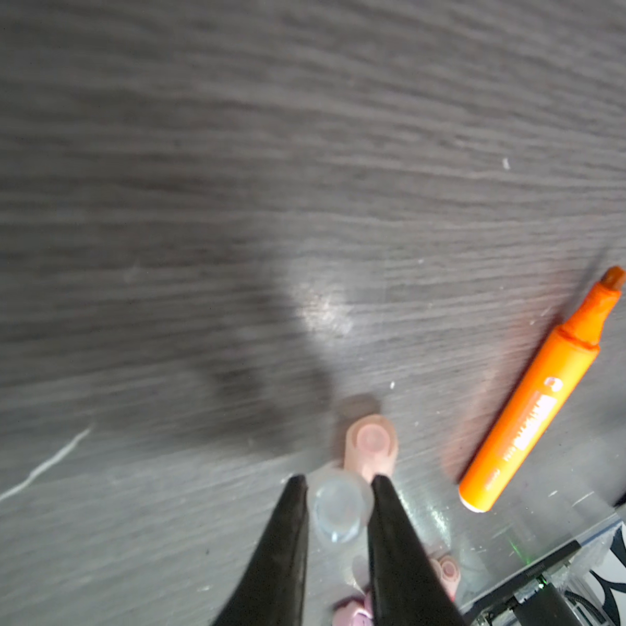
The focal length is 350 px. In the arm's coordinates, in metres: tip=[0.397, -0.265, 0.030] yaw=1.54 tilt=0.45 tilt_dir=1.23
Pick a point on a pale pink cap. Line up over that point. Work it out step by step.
Pale pink cap: at (370, 444)
Going straight down, the gripper lands at: (311, 449)
Offset right in the image ≈ 0.015 m
Offset up in the image ≈ 0.004 m
Image right, in the arm's axes = (cos(yaw), sin(yaw)) = (cos(1.54), sin(1.54)) = (0.031, 1.000)
Image up, in the arm's axes = (-sin(yaw), cos(yaw)) = (-1.000, 0.031)
Move = offset right × image right + offset up × image up = 0.015 × (0.031, 1.000) + 0.004 × (-1.000, 0.031) = (-0.004, 0.015) m
New position = tip + move = (0.397, -0.265) + (-0.004, 0.015) = (0.393, -0.250) m
Distance to move = √((-0.004)² + 0.015²) = 0.016 m
Already lined up (within 0.02 m)? 0.016 < 0.02, so yes
